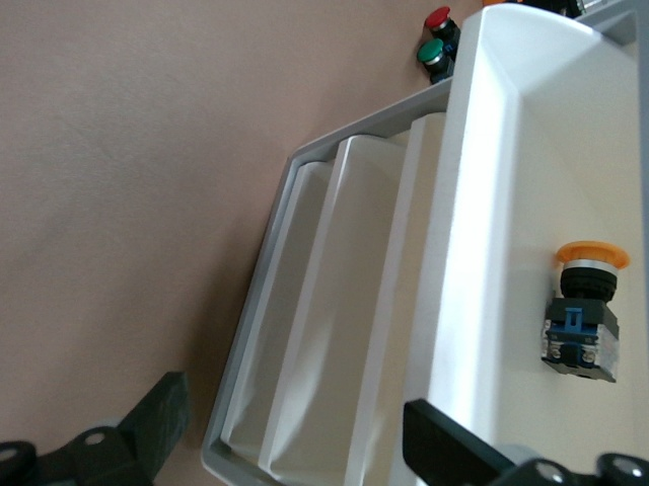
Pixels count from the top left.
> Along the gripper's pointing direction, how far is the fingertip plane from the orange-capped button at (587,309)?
5.1 centimetres.
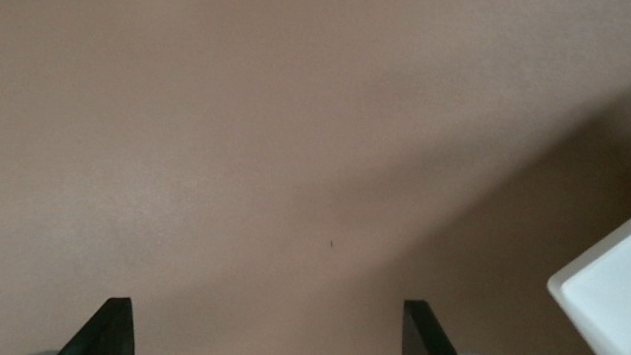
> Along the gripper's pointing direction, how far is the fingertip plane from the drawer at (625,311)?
5.3 centimetres.
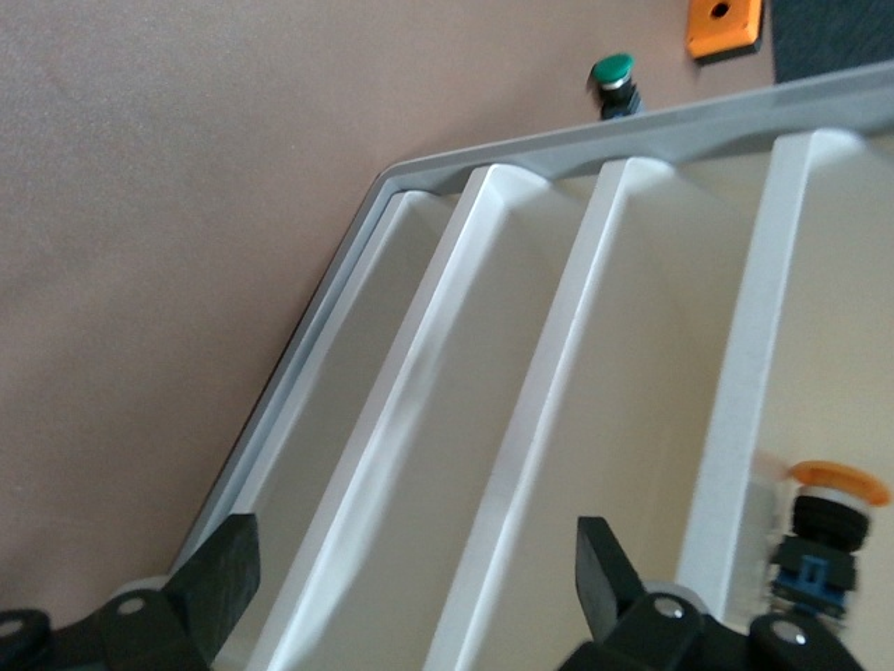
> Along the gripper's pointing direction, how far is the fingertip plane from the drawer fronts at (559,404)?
3.5 centimetres.
